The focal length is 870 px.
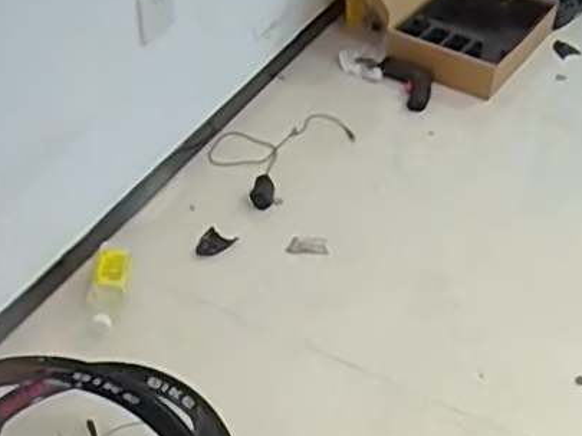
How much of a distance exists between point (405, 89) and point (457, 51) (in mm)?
175

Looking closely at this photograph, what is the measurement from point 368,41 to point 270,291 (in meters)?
0.938

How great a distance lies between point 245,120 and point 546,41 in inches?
28.98

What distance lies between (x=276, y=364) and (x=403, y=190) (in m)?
0.522

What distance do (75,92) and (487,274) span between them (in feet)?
2.457

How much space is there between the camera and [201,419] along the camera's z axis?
1.108 metres

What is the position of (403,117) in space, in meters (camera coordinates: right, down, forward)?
(0.235, -0.210, 1.840)

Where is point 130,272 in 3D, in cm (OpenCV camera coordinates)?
(-25.9, 8.8, 140.4)

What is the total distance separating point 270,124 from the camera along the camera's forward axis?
180.3cm

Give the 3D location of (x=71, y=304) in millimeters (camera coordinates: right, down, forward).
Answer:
(-356, 140, 1413)

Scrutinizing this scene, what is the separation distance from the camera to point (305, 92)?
188.6cm

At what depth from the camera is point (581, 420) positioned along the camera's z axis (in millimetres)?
1254

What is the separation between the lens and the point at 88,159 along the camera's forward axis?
1.430m

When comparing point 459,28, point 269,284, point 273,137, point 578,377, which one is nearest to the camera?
point 578,377

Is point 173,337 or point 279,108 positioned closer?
point 173,337

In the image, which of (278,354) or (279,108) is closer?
(278,354)

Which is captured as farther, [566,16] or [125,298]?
[566,16]

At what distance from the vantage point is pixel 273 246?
1.531 m

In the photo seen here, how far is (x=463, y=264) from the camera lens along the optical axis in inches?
60.27

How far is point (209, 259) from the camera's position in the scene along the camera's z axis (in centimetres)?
150.7

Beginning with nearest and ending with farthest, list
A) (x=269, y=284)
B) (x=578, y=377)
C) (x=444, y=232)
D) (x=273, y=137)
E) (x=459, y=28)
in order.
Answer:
(x=578, y=377) → (x=269, y=284) → (x=444, y=232) → (x=273, y=137) → (x=459, y=28)

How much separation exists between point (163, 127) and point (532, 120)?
2.610 ft

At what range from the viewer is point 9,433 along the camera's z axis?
3.781 ft
